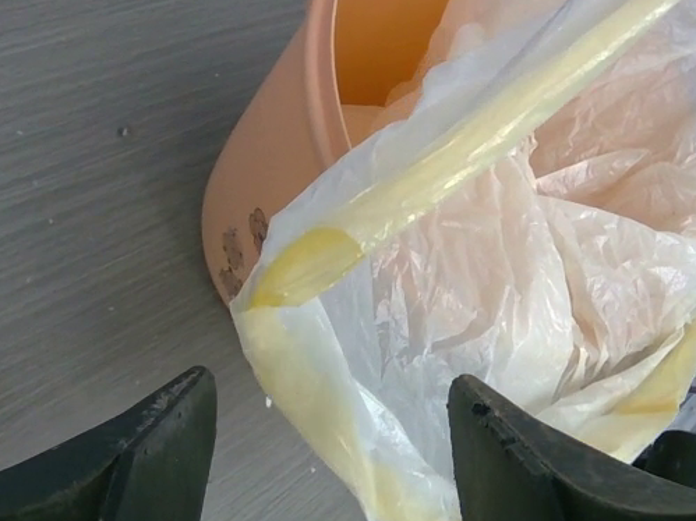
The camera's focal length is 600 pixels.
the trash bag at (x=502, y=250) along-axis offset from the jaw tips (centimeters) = 9.7
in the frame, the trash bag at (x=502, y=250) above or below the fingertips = above
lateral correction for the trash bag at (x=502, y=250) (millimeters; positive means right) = +70
